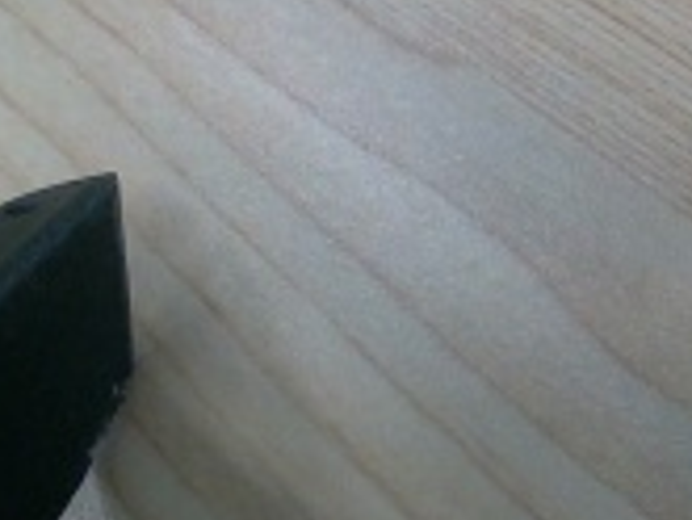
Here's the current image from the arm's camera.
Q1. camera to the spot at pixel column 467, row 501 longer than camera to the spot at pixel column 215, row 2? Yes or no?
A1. no

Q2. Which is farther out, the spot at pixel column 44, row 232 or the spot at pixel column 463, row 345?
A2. the spot at pixel column 463, row 345

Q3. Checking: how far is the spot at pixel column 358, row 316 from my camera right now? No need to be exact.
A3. 10 cm

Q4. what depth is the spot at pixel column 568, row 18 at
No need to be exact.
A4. 12 cm

